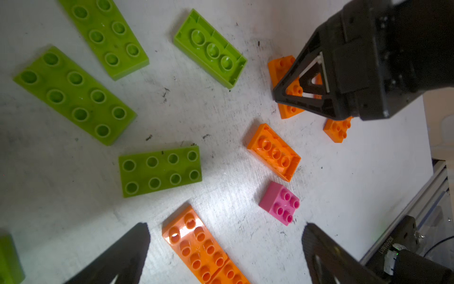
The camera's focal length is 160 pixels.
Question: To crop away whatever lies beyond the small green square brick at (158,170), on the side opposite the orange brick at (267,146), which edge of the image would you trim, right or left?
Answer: left

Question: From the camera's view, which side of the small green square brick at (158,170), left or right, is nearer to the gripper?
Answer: right

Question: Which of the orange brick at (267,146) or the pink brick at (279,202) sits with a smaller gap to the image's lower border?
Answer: the pink brick

